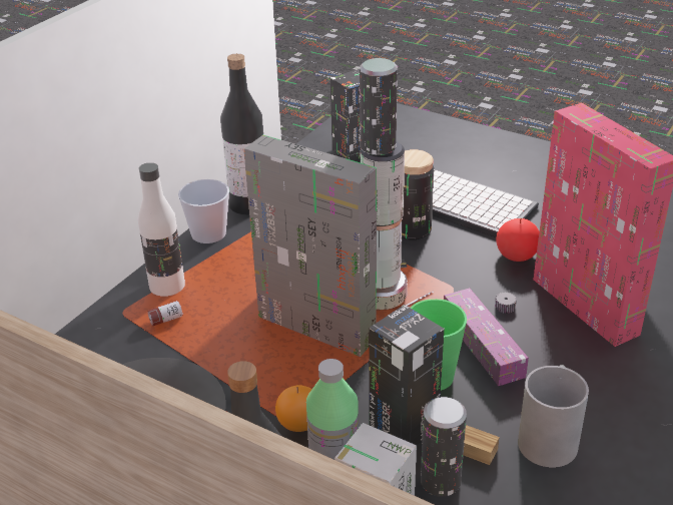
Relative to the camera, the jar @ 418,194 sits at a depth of 1.64 metres.
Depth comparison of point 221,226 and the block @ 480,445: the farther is point 221,226.
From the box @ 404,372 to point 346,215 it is 0.24 metres.
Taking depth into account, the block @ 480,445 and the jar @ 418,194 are 0.52 metres apart.
